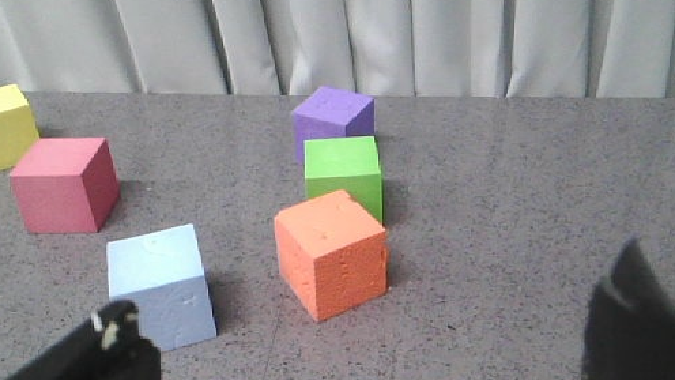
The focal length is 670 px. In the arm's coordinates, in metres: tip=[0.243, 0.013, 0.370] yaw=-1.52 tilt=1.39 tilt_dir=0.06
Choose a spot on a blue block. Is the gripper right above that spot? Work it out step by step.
Blue block: pixel (155, 270)
Going straight down, the gripper lands: below the picture
Error right in the picture: about -0.150 m
Error up in the picture: about 0.262 m
Picture right, in the arm's axes = (cos(yaw), sin(yaw)) = (cos(-1.52), sin(-1.52)) = (0.051, -0.999)
Picture up, in the arm's axes = (-sin(yaw), cos(yaw)) = (0.999, 0.051)
Move = error right * picture right + error up * picture up = -0.150 * (0.051, -0.999) + 0.262 * (0.999, 0.051) = (0.254, 0.163) m
Target = tip + move = (0.243, 0.013) + (0.254, 0.163) = (0.497, 0.176) m
Distance to move = sqrt(0.254^2 + 0.163^2) = 0.302 m
Lined up (within 0.02 m)? 0.302 >= 0.02, so no
